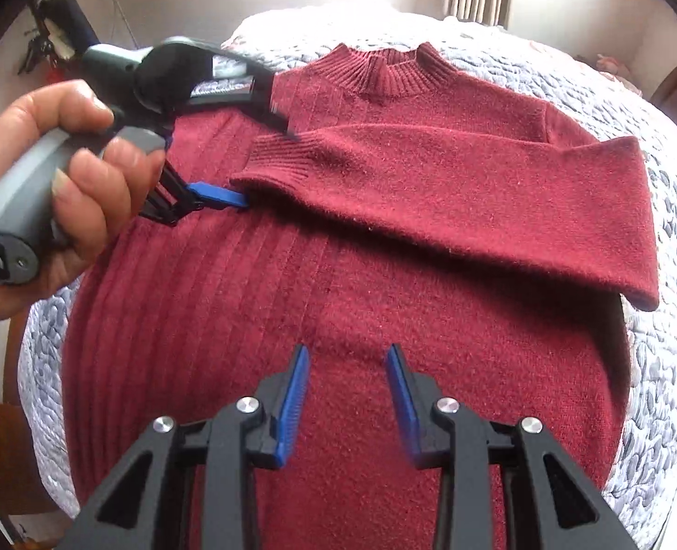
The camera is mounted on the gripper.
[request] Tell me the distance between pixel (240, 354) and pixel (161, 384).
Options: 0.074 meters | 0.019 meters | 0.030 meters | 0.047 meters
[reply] 0.074 meters
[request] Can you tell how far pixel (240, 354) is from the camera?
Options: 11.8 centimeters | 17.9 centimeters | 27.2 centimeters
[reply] 17.9 centimeters
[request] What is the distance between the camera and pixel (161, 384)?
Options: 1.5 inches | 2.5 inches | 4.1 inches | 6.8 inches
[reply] 6.8 inches
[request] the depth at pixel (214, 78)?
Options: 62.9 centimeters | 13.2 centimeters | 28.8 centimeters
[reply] 13.2 centimeters
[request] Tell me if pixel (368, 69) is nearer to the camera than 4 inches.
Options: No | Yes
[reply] No
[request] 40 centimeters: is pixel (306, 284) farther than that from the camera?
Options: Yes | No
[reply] No
